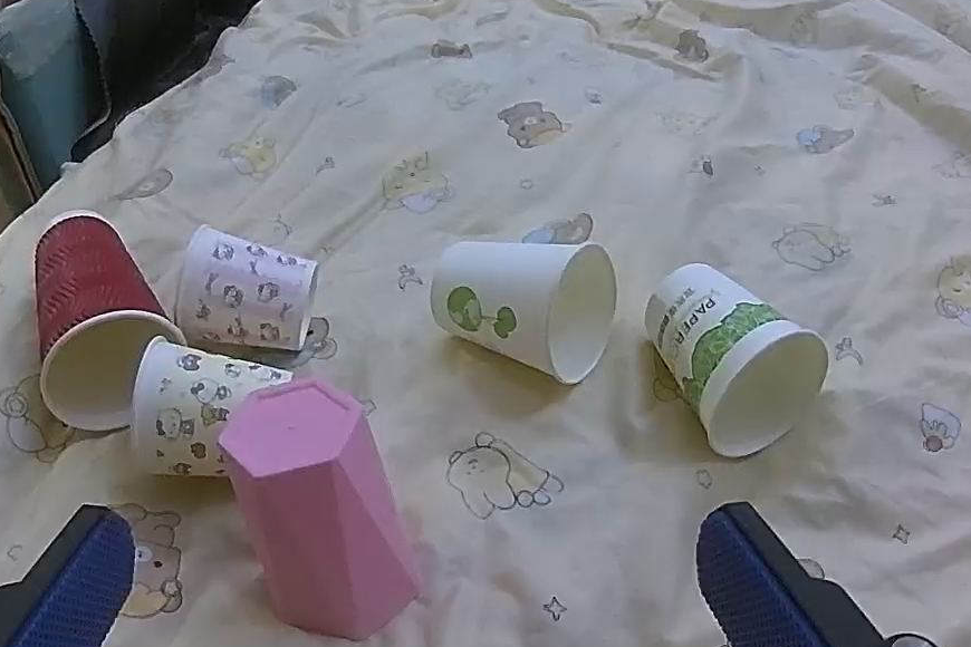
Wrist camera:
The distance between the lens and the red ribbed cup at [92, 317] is 32.6 centimeters.
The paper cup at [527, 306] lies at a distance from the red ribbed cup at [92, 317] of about 21.9 centimeters.
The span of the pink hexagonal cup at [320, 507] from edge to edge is 5.5 centimeters.
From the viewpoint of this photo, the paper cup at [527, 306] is 32.5 centimeters away.
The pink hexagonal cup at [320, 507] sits 22.6 centimeters from the camera.
